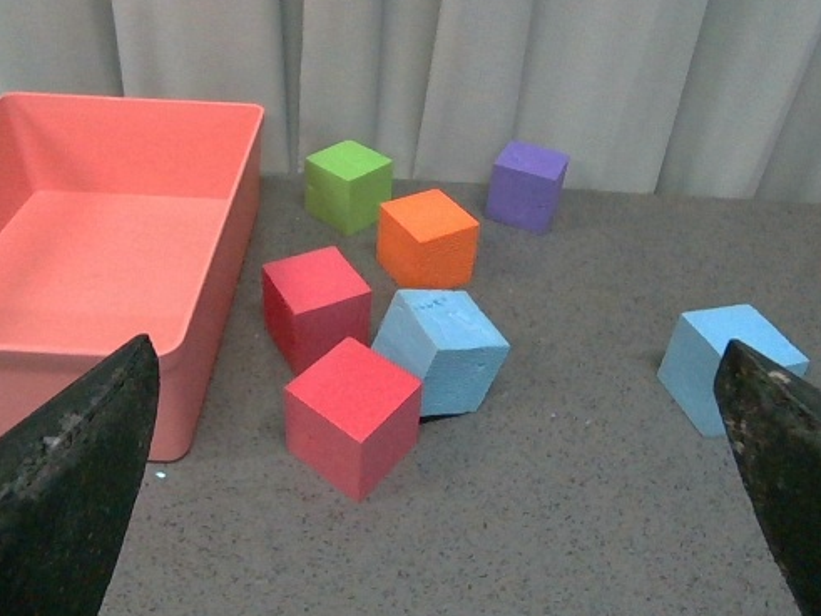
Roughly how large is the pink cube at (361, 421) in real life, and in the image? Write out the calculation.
True size ≈ 8.2 cm
Opposite edges: (301, 375), (405, 454)
Size in pixels = √((405 - 301)² + (454 - 375)²) = 131 px
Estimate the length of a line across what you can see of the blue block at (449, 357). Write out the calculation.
True size ≈ 9.2 cm
Opposite edges: (400, 289), (480, 400)
Size in pixels = √((480 - 400)² + (400 - 289)²) = 137 px
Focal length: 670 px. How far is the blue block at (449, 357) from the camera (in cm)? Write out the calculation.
Depth = focal length · true size / size in pixels = 670 · 9.2 / 137 = 45.0 cm
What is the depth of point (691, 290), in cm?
59.0
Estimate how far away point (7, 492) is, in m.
0.067
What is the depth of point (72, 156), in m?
0.642
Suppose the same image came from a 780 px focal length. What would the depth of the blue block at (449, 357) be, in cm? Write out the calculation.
Depth = focal length · true size / size in pixels = 780 · 9.2 / 137 = 52.4 cm
